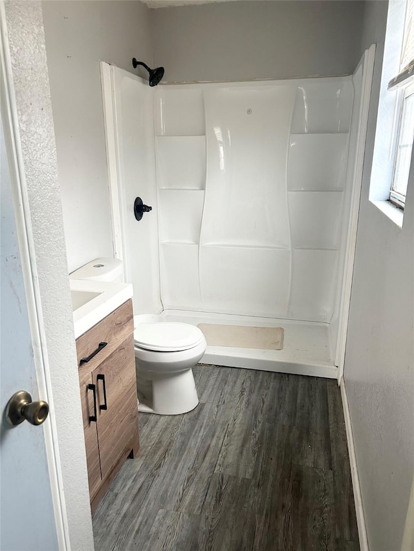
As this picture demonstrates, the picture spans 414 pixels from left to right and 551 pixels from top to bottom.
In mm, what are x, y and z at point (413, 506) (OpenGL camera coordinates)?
(459, -513, -942)

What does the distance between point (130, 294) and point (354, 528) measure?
1278 mm

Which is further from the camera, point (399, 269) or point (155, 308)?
point (155, 308)

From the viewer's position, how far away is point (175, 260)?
3.47 m

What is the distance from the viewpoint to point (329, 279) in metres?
3.22

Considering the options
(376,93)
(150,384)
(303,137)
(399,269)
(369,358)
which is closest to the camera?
(399,269)

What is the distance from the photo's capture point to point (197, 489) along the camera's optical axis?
183 cm

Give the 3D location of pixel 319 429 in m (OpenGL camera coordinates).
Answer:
(0.59, -0.80, -2.21)

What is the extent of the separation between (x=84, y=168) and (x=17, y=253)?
1638 millimetres

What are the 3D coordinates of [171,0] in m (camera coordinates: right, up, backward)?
(-0.23, 1.83, -2.82)

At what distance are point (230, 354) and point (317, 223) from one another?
1169 mm

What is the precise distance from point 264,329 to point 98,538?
1.94 meters

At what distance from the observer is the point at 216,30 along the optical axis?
2941 millimetres

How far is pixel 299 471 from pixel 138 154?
86.6 inches

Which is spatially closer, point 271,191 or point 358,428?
point 358,428

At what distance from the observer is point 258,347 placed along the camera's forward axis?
116 inches

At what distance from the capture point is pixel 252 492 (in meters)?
1.81

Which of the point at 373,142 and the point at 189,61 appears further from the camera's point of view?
the point at 189,61

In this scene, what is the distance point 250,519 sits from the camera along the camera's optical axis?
1.68 m

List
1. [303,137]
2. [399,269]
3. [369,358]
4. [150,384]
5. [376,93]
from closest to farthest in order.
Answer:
[399,269] < [369,358] < [376,93] < [150,384] < [303,137]

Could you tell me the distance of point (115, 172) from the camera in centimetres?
257

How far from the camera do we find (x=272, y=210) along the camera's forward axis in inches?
126

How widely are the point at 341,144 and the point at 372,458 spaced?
2163 millimetres
